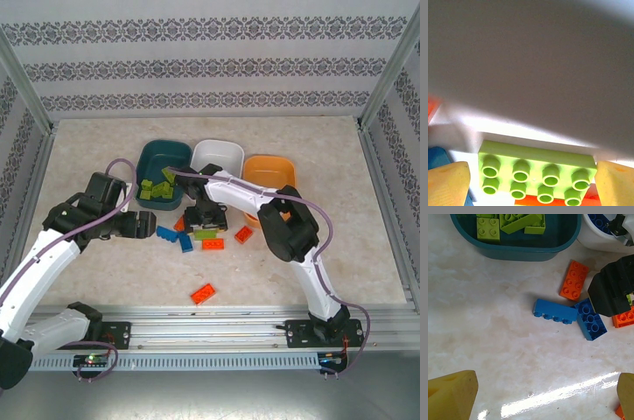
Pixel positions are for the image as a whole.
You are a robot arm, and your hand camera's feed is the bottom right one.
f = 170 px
Q: I'm about to grab the orange brick at <574, 279>. How wide is it, in cm?
A: 3.5 cm
